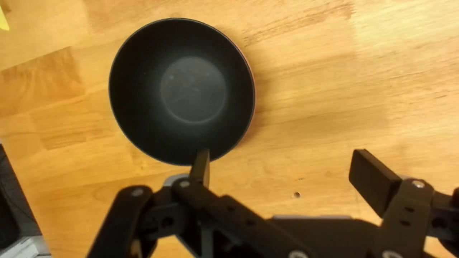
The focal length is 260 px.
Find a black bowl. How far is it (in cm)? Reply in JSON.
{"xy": [182, 89], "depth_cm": 38.4}
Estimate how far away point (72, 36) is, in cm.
41.2
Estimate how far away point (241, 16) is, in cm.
34.4
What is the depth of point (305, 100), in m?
0.353
